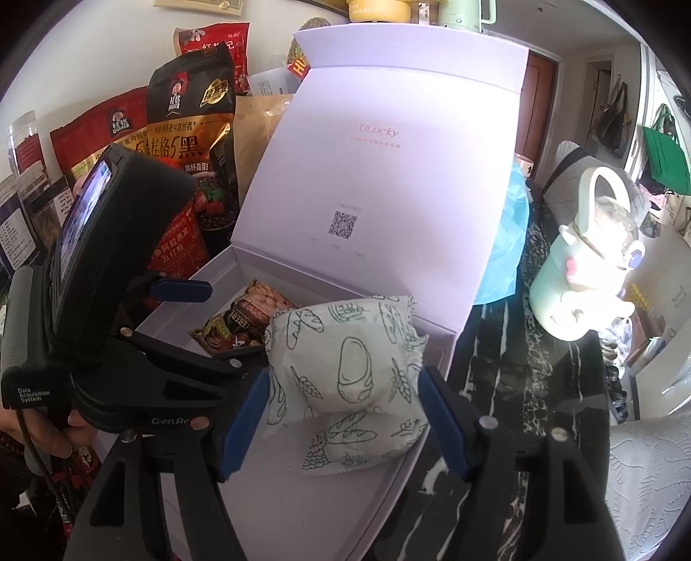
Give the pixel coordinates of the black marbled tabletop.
(510, 389)

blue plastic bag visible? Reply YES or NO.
YES.

